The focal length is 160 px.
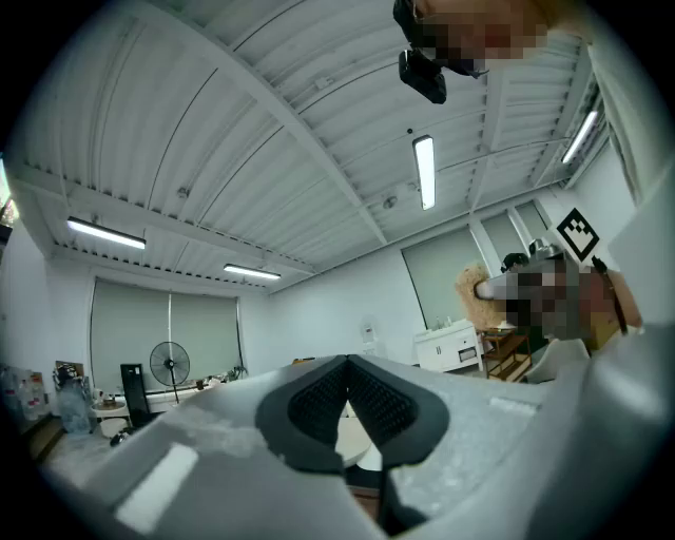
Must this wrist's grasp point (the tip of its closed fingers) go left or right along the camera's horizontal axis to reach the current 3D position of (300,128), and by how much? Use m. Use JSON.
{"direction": "left", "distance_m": 0.307}

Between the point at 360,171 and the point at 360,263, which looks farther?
the point at 360,263

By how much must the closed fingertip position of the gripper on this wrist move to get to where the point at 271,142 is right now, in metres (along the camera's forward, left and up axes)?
(0.982, 0.611, 1.207)

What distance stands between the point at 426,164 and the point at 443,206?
1586 mm

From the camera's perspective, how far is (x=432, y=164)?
4.098 feet

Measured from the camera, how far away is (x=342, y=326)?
3.404m

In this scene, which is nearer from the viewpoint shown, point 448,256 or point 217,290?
point 448,256

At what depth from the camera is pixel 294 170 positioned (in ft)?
4.676

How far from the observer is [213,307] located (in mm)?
3284

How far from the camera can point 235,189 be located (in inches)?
56.18

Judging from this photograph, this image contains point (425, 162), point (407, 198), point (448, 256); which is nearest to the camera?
point (425, 162)

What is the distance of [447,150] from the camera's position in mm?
1384

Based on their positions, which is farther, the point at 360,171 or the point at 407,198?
the point at 407,198

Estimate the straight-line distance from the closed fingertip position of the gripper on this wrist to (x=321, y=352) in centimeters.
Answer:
391.8

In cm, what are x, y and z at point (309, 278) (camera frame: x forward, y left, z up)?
(406.0, 79.9, -12.6)

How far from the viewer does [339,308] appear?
3.508m

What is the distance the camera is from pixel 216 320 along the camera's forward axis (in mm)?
3257

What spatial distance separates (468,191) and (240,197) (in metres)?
3.450

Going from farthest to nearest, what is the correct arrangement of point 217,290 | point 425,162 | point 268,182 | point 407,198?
point 217,290, point 407,198, point 268,182, point 425,162

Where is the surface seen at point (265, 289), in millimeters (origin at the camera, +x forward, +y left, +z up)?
(4660, 2340, -480)

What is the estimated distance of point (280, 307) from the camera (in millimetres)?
4416

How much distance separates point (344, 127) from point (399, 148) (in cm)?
64.1

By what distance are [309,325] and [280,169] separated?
11.140ft

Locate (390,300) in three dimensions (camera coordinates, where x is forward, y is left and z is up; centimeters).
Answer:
(301.6, -98.9, -51.1)

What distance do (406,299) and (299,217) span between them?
237.3cm

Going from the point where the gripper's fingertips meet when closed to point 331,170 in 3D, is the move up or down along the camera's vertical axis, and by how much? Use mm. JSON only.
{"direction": "up", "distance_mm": 1032}

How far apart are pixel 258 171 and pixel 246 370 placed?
4299 mm
